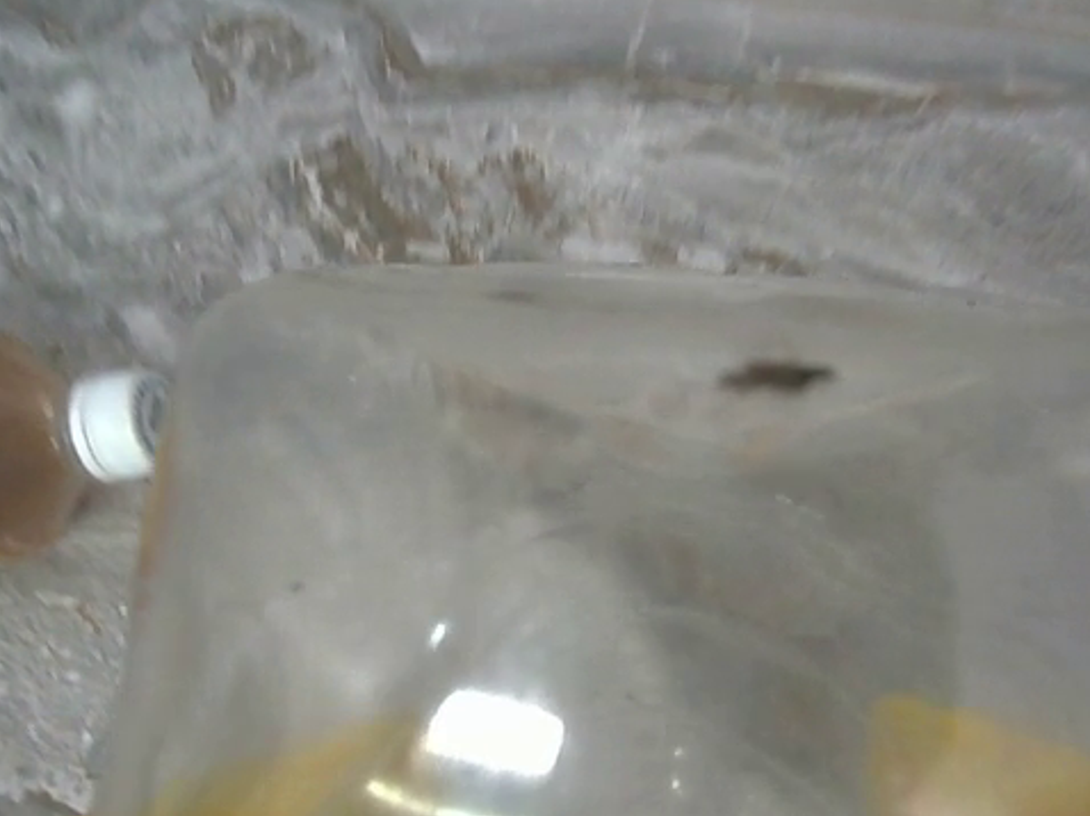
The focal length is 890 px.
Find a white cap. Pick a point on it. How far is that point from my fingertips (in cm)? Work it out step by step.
Where the fingertips would meet: at (642, 752), depth: about 9.3 cm
White cap: at (115, 409), depth: about 23.9 cm
Ahead = object depth - fingertip depth = 23.9 - 9.3 = 14.6 cm
Right of the fingertips: about -14.1 cm
Down from the fingertips: about -3.7 cm
Total distance = sqrt(ahead^2 + right^2 + down^2) = sqrt(14.6^2 + (-14.1)^2 + (-3.7)^2) = 20.6 cm
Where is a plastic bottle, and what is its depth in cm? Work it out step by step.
Position in the image: (3, 443)
Edge pixels: (31, 354), (31, 550)
Apparent size = 550 - 354 = 196 px
Real size: about 5.8 cm
Depth = focal length * real size / apparent size = 890 * 5.8 / 196 = 26.3 cm
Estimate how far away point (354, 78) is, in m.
0.333
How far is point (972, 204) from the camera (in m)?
0.299
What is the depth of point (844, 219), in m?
0.300
